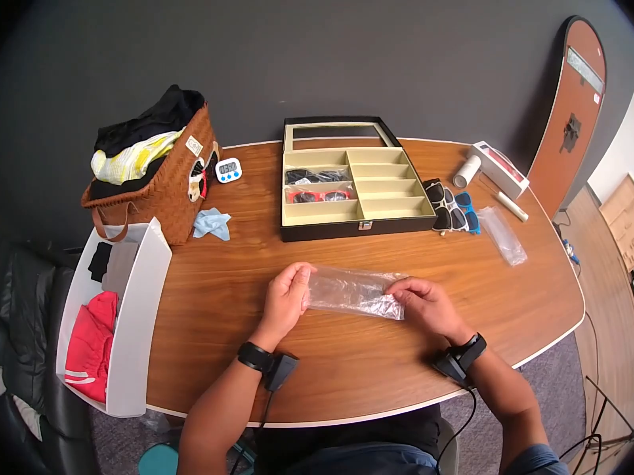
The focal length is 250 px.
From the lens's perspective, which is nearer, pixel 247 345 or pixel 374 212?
pixel 247 345

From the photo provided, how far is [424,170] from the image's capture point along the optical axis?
25.14 inches

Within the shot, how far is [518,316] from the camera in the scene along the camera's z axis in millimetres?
374

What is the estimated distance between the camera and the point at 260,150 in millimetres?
674

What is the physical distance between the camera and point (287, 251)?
19.49 inches

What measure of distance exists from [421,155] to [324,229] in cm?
43.8

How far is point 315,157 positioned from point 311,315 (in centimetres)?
39.0

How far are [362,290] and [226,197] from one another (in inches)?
15.89

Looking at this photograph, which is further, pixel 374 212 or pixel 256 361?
pixel 374 212

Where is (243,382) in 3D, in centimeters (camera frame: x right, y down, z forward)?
(-11.1, 21.7, 30.9)

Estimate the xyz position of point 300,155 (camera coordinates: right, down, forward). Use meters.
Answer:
(-0.043, -0.209, 0.600)

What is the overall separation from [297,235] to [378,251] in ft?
0.56

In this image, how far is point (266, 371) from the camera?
1.089 ft

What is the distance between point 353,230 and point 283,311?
22.6 cm

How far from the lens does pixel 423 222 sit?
509 millimetres

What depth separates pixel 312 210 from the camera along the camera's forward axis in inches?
20.67

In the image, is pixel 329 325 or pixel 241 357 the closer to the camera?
pixel 241 357

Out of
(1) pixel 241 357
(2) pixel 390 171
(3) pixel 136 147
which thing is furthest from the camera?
(2) pixel 390 171

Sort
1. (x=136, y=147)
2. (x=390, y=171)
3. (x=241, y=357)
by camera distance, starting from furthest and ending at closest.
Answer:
(x=390, y=171) → (x=136, y=147) → (x=241, y=357)

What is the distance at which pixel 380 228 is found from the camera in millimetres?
502

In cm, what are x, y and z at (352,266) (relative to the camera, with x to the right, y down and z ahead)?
(7.0, 5.7, 47.3)

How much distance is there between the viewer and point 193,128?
48.6 centimetres

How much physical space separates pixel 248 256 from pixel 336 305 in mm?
217
